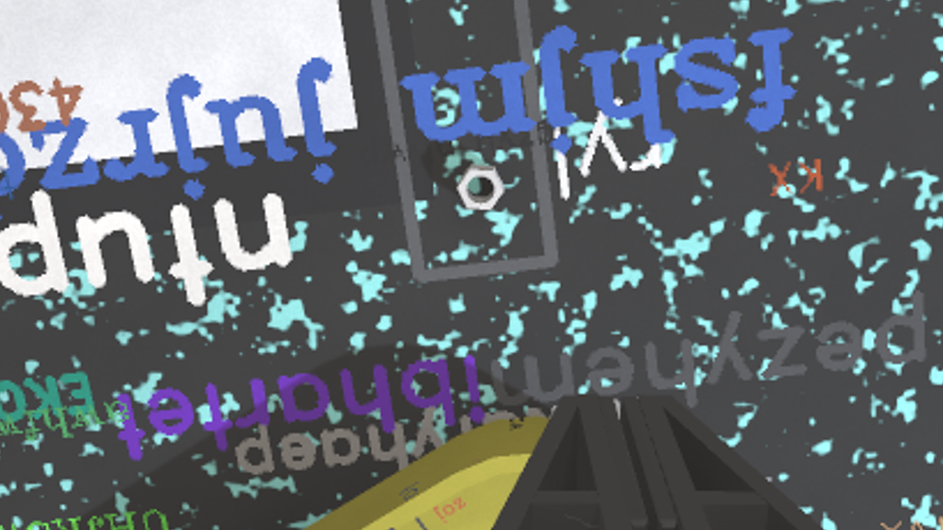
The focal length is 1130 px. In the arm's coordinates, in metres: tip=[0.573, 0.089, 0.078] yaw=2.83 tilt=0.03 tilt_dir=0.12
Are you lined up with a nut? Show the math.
Nut: pixel (476, 201)
Going straight down, the gripper lands at: (555, 156)
Error right in the image: about -0.019 m
Error up in the image: about -0.010 m
Image right, in the arm's axes = (cos(yaw), sin(yaw)) = (cos(2.83), sin(2.83)) = (-0.952, 0.307)
Image up, in the arm's axes = (-sin(yaw), cos(yaw)) = (-0.307, -0.952)
Move = error right * image right + error up * image up = -0.019 * (-0.952, 0.307) + (-0.010) * (-0.307, -0.952) = (0.021, 0.004) m
Target = tip + move = (0.573, 0.089) + (0.021, 0.004) = (0.594, 0.093) m
Length of the move = sqrt(0.021^2 + 0.004^2) = 0.021 m
Lined up (within 0.02 m)? 0.021 >= 0.02, so no
